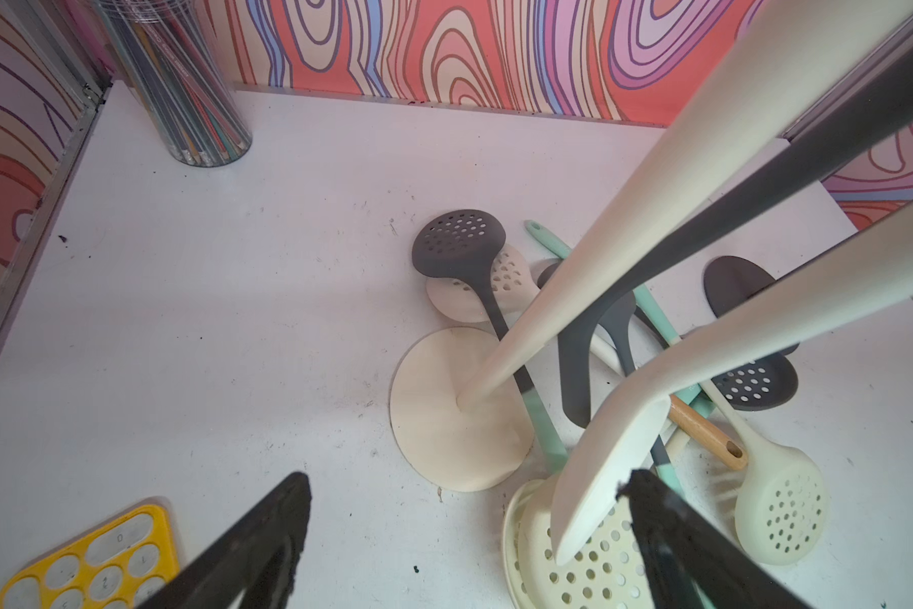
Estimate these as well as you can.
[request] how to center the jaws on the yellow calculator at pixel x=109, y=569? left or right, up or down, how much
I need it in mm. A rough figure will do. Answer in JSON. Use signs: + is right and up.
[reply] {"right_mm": -228, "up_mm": -153}
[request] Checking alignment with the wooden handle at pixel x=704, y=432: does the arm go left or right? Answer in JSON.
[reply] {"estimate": "right"}
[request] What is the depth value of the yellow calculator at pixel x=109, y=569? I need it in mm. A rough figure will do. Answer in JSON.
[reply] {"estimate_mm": 216}
